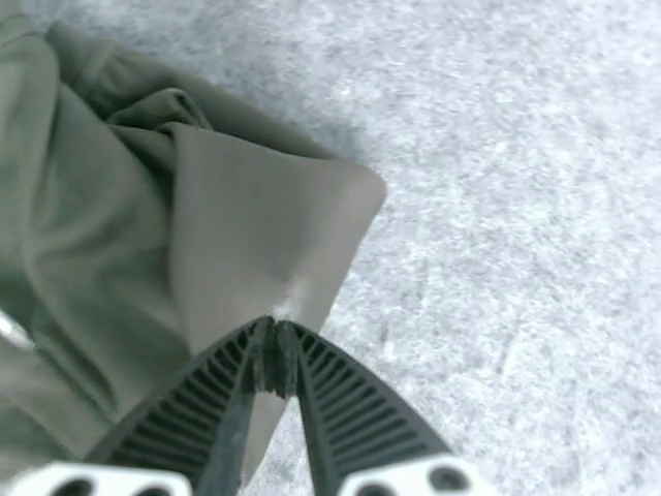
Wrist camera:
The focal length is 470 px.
**Estimate the camera's range to the spot at (272, 453). [inches]**
7.8 in

**Work out how far the spot at (540, 26) is from the camera's viewpoint. [inches]**
8.1 in

**Not the pixel distance, the real one: how far is the spot at (272, 453) from the spot at (559, 358)? [inches]**
5.0 in

**How far is the spot at (621, 441) from me, looking through this camera? [inches]**
8.0 in

